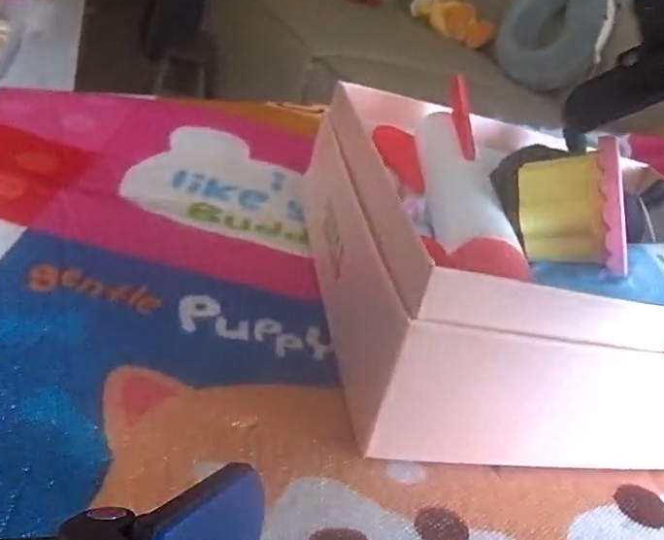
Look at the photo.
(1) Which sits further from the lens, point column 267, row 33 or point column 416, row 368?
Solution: point column 267, row 33
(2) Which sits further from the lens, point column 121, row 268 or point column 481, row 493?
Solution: point column 121, row 268
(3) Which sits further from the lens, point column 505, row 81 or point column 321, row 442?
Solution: point column 505, row 81
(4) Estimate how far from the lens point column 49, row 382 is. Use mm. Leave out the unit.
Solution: 215
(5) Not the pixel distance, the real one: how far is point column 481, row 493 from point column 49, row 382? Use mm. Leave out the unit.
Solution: 141
